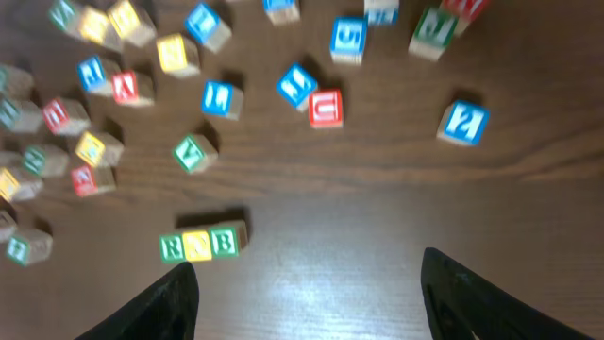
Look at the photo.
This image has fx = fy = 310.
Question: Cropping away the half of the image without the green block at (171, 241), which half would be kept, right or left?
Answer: Left

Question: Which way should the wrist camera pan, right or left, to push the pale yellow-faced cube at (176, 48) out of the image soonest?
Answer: Right

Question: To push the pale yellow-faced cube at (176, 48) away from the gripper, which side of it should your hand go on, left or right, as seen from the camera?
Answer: Right

